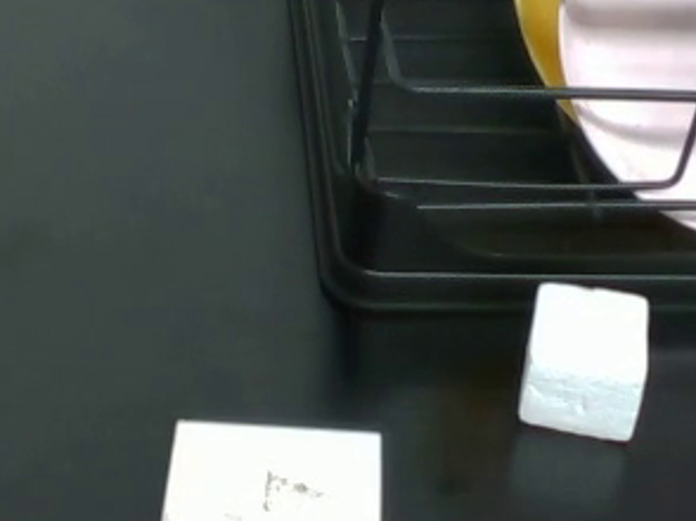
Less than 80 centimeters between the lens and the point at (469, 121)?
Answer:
yes
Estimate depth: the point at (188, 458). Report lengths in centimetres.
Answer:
36.0
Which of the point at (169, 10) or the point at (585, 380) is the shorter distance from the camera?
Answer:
point at (585, 380)
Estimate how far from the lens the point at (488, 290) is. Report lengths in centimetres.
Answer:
45.8
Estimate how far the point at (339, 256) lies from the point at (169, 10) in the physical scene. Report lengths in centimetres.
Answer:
17.9
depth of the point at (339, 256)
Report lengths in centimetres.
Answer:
45.9
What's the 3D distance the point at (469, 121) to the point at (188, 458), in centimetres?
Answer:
22.1
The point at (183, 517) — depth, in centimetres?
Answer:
34.6
